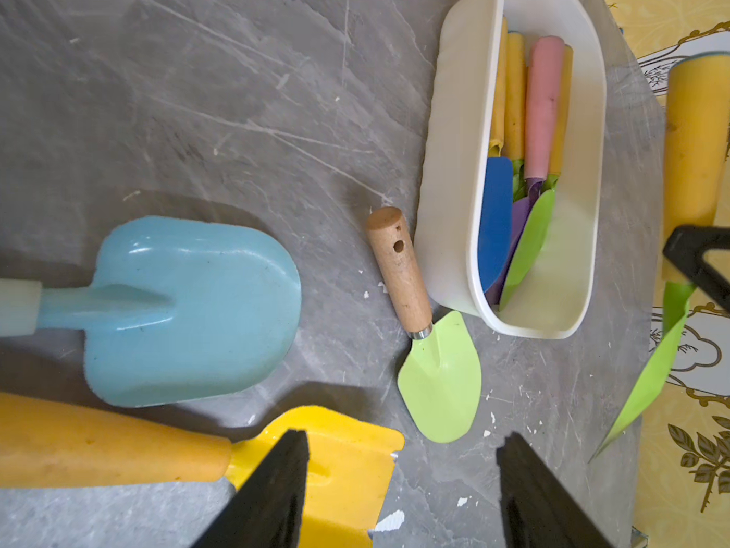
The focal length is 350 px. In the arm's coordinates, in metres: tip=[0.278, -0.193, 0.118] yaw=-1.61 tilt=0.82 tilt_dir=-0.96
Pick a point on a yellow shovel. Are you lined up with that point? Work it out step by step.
Yellow shovel: at (134, 451)
Going straight down, the gripper lands at: (258, 360)
Offset right in the picture ≈ -0.052 m
Offset up in the picture ≈ -0.018 m
Picture right, in the arm's axes = (cos(yaw), sin(yaw)) = (cos(-1.61), sin(-1.61)) = (-0.039, -0.999)
Picture up, in the arm's axes = (-sin(yaw), cos(yaw)) = (0.999, -0.039)
Move = offset right × picture right + offset up × picture up = -0.052 × (-0.039, -0.999) + (-0.018) × (0.999, -0.039) = (-0.016, 0.053) m
New position = tip + move = (0.278, -0.193) + (-0.016, 0.053) = (0.262, -0.140) m
Distance to move = √((-0.016)² + 0.053²) = 0.055 m
Lined up (within 0.02 m)? 0.055 ≥ 0.02, so no
